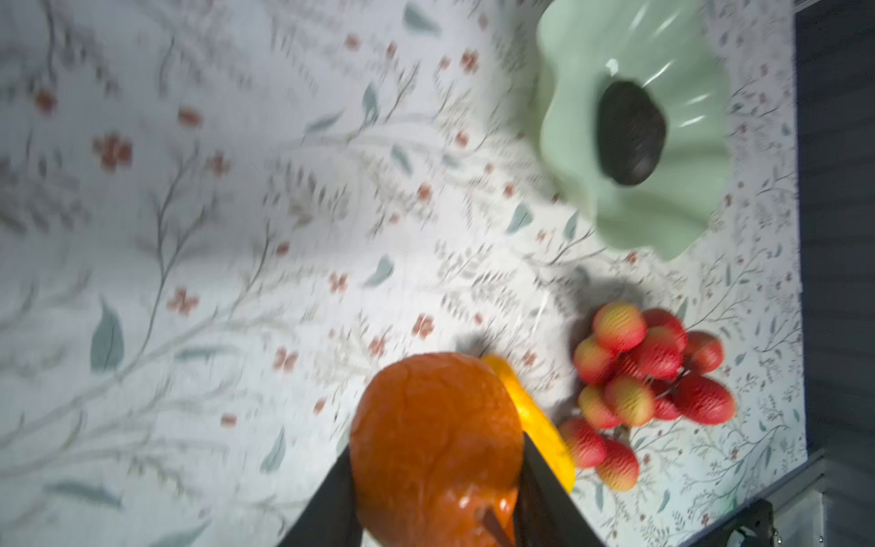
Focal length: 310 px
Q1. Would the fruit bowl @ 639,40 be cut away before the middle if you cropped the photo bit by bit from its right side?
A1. Yes

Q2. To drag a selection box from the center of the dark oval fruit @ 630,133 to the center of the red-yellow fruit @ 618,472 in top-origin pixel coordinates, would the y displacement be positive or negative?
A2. Positive

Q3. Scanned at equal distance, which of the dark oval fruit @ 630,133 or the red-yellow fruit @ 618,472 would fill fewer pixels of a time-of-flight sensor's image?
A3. The red-yellow fruit

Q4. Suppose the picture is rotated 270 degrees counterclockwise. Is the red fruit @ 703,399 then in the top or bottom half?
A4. Bottom

